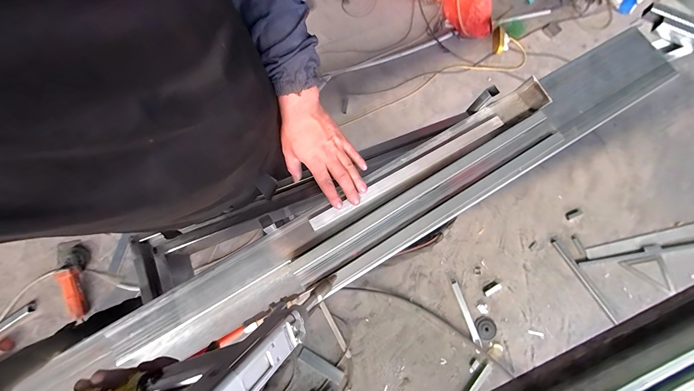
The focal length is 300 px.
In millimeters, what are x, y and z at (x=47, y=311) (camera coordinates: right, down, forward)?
(-1253, 487, 1243)

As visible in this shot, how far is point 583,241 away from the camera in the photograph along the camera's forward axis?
1.359 metres

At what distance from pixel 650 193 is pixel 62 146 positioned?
204.5 cm

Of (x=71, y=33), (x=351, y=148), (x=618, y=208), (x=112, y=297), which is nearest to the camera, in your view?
(x=71, y=33)

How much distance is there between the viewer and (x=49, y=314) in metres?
1.237

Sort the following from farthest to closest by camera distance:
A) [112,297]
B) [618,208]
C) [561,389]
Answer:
[618,208]
[112,297]
[561,389]

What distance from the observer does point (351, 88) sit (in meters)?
1.588

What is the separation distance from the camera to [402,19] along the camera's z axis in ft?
5.409

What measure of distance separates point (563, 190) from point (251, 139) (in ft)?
5.177

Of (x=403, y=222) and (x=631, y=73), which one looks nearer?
(x=403, y=222)

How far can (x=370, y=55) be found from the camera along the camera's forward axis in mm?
1636

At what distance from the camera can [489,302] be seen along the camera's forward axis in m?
1.303

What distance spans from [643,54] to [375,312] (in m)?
1.161

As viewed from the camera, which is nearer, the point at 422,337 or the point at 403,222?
the point at 403,222

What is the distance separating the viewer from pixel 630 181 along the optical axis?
144.8 centimetres

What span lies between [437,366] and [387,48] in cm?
158.3

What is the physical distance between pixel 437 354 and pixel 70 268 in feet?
5.116

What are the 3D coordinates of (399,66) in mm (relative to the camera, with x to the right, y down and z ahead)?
(285, -696, 1600)

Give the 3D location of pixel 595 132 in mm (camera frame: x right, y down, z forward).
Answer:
(1239, -314, 1483)

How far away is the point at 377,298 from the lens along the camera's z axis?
1.306 meters

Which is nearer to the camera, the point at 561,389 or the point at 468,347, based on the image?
the point at 561,389

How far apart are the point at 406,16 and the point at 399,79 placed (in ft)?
1.276

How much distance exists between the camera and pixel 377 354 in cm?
125.0
